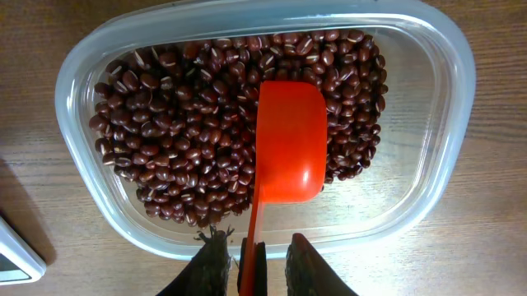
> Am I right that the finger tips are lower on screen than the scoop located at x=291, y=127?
yes
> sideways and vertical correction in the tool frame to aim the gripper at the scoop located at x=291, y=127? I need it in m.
0.012 metres right, 0.033 metres up
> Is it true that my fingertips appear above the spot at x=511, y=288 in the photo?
yes
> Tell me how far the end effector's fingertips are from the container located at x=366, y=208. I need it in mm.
roughly 156 millimetres
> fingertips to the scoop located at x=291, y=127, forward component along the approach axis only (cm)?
roughly 3.0 centimetres
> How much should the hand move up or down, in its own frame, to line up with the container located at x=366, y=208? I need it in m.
0.068 metres down
